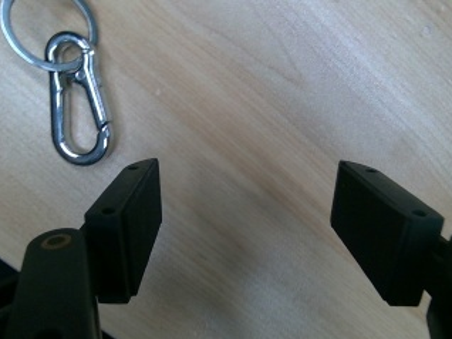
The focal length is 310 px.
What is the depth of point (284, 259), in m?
0.133
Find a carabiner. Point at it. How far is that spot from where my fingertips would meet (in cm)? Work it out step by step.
Where the fingertips would meet: at (245, 194), depth ≈ 11.2 cm
Carabiner: at (84, 76), depth ≈ 11.2 cm
Ahead = object depth - fingertip depth = 11.2 - 11.2 = 0.0 cm
Right of the fingertips ≈ -5.9 cm
Down from the fingertips ≈ -4.3 cm
Straight-line distance = sqrt(ahead^2 + right^2 + down^2) = sqrt(0.0^2 + (-5.9)^2 + (-4.3)^2) = 7.3 cm
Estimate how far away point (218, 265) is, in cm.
13.2
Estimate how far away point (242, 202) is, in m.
0.128
